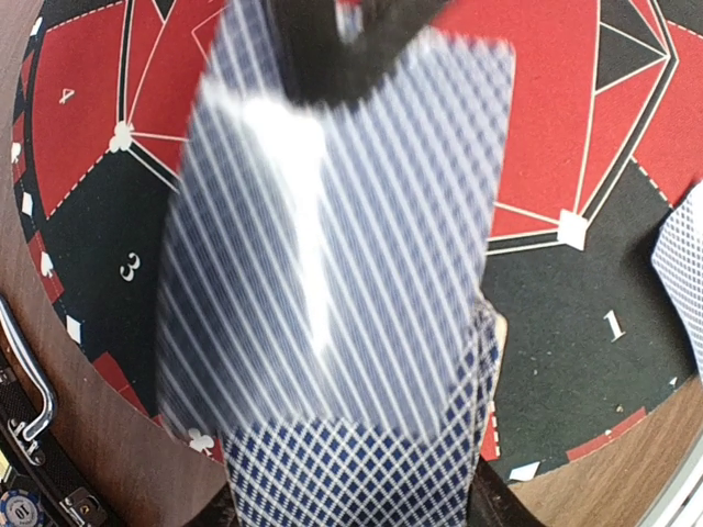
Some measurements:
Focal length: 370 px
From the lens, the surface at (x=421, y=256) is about 2.5 inches away.
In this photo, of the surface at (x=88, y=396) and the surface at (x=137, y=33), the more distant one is the surface at (x=88, y=396).
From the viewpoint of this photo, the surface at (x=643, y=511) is 5.4 inches away.
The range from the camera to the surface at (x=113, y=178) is 5.8 inches.
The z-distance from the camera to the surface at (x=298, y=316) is 2.4 inches.
